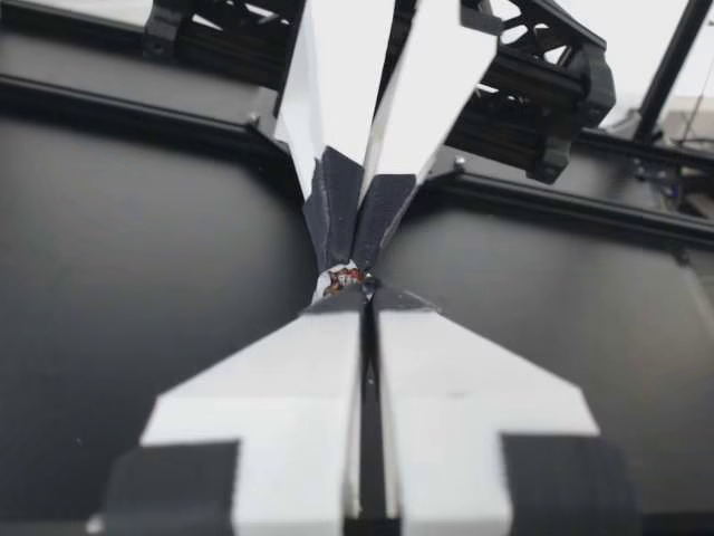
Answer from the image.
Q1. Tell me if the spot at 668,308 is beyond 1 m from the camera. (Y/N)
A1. N

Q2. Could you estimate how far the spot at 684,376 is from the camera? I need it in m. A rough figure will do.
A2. The spot at 684,376 sits about 0.51 m away.

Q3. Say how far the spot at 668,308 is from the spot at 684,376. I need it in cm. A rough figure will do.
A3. I'd say 8 cm.

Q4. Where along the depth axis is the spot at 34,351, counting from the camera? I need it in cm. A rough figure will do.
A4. It's about 41 cm away.

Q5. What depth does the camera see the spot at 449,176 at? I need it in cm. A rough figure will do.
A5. Roughly 62 cm from the viewpoint.

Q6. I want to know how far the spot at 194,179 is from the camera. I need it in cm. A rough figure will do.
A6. Depth: 58 cm.

